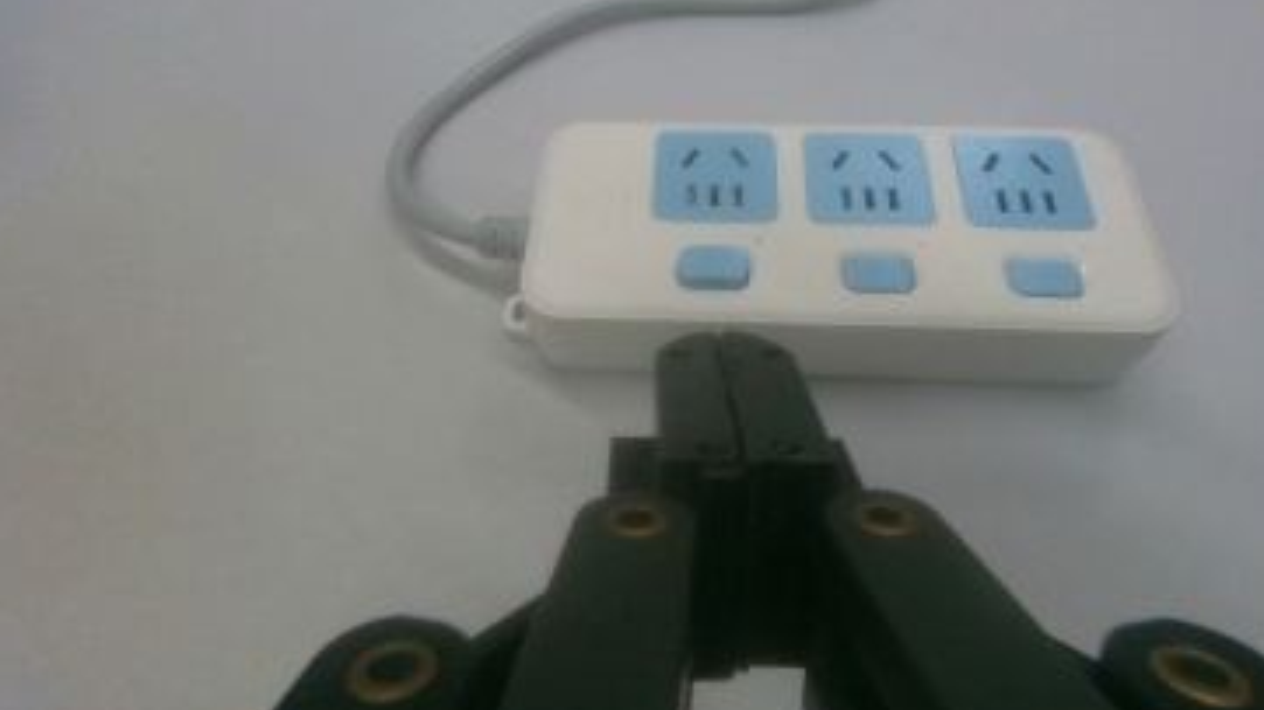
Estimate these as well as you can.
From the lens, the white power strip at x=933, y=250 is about 0.198 m away.
